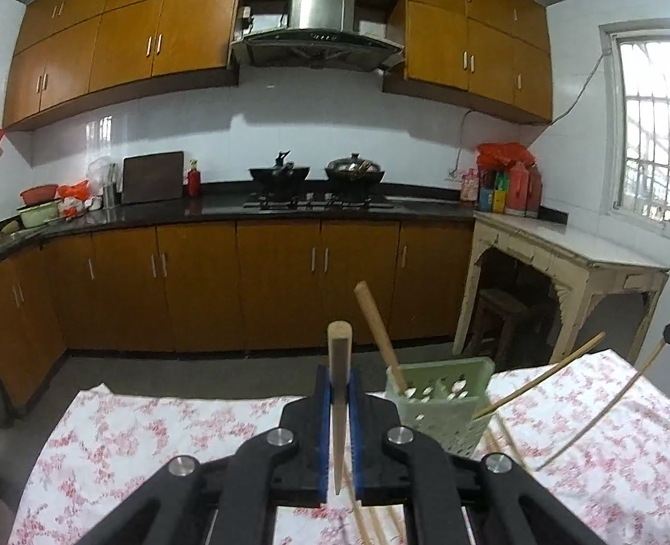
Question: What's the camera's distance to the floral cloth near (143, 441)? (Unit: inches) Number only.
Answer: 13.5

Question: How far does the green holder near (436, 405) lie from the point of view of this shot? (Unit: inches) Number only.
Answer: 11.1

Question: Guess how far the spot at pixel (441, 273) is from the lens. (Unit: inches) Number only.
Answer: 63.6

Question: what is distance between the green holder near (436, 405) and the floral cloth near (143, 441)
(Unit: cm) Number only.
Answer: 39.2

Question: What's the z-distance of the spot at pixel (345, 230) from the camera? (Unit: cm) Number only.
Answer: 145.5

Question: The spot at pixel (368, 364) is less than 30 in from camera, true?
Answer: no

